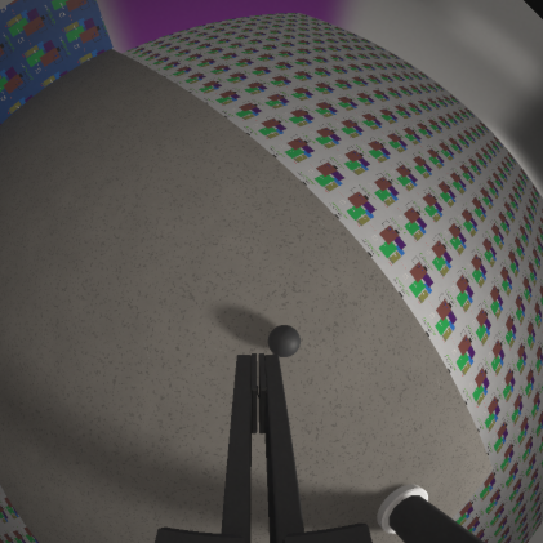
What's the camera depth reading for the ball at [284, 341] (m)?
0.278
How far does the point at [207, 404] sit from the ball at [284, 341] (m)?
0.130
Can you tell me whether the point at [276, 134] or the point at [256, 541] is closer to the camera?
point at [256, 541]
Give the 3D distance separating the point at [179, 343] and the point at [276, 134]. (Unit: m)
1.796
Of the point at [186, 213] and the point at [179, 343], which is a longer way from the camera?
point at [186, 213]
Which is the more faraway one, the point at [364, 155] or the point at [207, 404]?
point at [364, 155]
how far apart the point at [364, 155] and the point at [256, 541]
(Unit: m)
2.099
